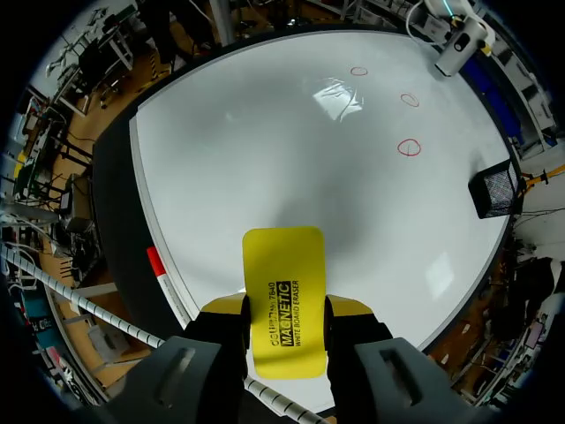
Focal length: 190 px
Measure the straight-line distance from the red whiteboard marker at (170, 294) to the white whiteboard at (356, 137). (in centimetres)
around 29.6 centimetres
